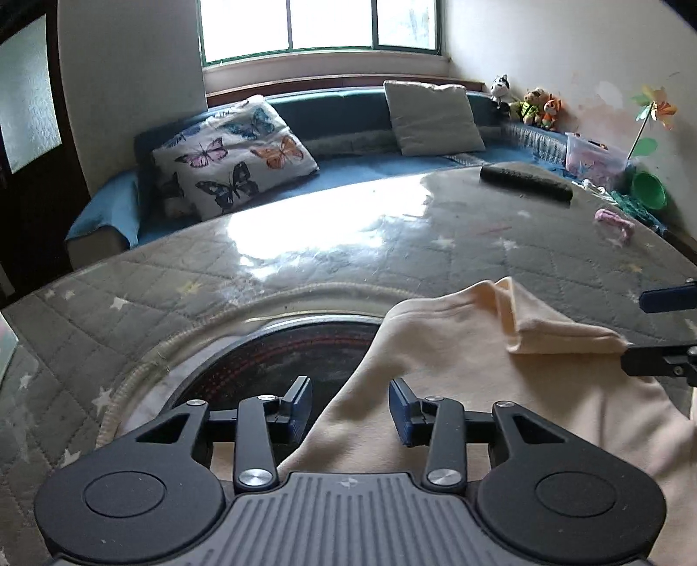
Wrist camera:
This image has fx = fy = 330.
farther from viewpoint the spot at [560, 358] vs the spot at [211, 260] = the spot at [211, 260]
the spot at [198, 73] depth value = 120.9 cm
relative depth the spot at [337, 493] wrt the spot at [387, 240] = -26.3 cm
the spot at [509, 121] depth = 176.3 cm
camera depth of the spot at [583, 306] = 23.6 cm
